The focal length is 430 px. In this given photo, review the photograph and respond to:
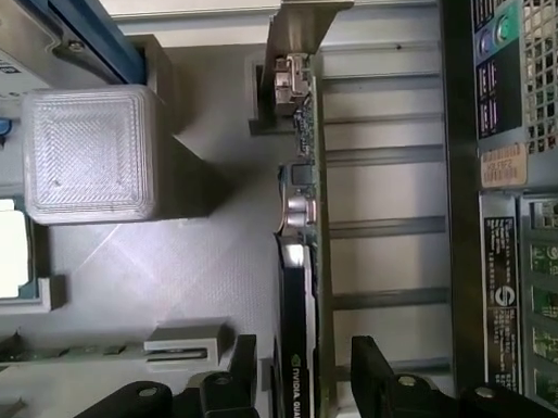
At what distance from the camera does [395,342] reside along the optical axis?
0.234 meters

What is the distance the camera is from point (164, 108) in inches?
3.84

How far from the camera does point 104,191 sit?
0.088 meters

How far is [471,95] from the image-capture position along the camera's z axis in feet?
0.705

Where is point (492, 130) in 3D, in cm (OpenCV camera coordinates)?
(10.0, -3.7, 20.1)

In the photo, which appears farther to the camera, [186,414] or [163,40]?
[163,40]

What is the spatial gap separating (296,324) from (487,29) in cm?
16.2

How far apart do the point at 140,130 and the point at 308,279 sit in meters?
0.086

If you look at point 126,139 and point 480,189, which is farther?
point 480,189

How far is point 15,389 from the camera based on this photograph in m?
0.222

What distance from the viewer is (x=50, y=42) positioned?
133 millimetres

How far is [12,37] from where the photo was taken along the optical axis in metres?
0.128

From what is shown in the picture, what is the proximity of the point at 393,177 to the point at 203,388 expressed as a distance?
16.1cm

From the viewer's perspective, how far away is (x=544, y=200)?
19.6 centimetres

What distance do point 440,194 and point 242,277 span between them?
11.6cm

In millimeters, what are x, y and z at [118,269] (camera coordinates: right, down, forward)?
(-84, 32, 224)

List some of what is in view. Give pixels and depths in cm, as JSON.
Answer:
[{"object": "memory stick", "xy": [70, 352], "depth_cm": 21.4}, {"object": "translucent block", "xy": [91, 151], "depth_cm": 8.7}, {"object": "gpu", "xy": [302, 278], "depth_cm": 15.3}, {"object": "grey holder tray", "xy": [200, 266], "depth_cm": 22.5}]

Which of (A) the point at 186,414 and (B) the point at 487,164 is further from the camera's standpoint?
(B) the point at 487,164
